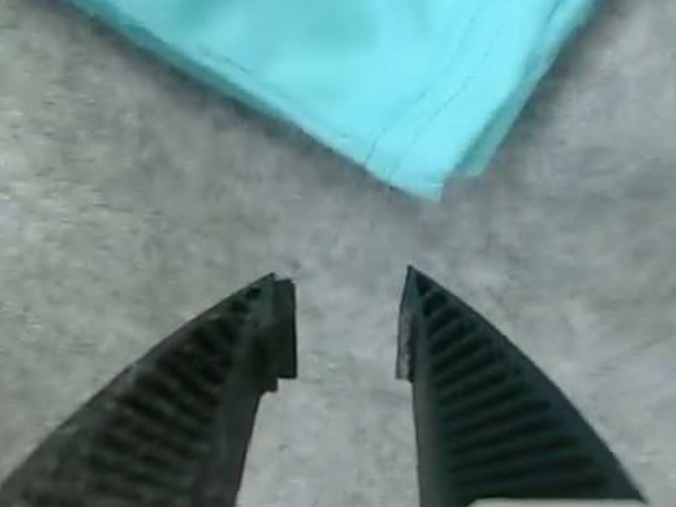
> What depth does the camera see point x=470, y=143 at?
around 18.9 cm
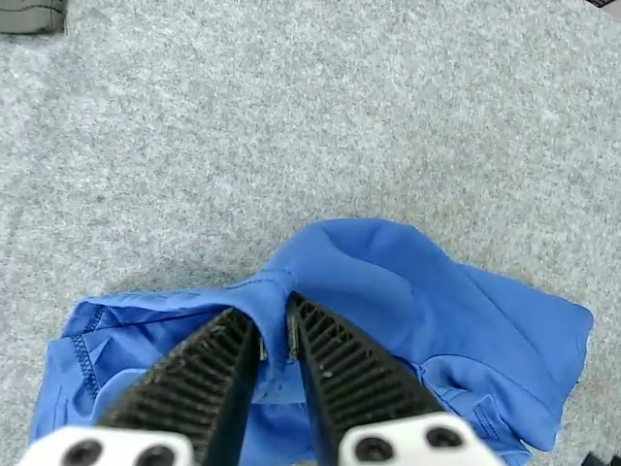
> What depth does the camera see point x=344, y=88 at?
around 31.3 cm
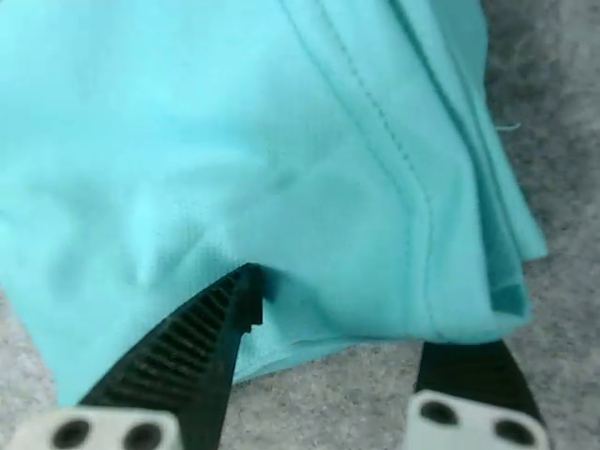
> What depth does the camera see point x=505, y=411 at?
around 7.5 cm
